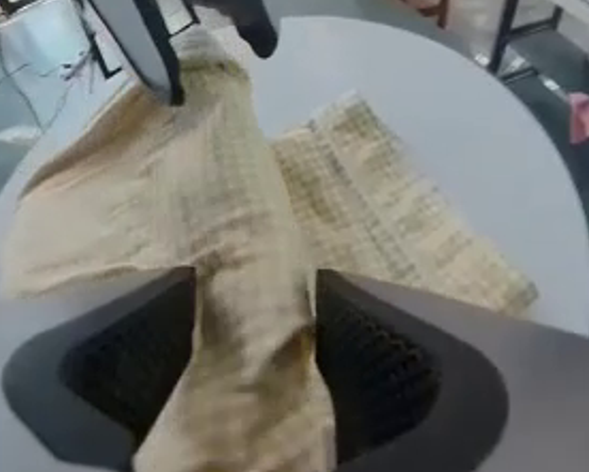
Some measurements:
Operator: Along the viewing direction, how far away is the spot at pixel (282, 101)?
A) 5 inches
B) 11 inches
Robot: B
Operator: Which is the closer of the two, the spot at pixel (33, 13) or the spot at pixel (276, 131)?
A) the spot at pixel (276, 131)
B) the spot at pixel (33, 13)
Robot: A
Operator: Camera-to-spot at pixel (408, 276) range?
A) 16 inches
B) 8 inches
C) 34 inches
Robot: B
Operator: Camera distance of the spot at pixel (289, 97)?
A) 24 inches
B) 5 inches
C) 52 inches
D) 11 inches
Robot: D
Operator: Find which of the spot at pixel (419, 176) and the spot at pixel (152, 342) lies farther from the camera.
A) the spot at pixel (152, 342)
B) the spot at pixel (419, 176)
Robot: B
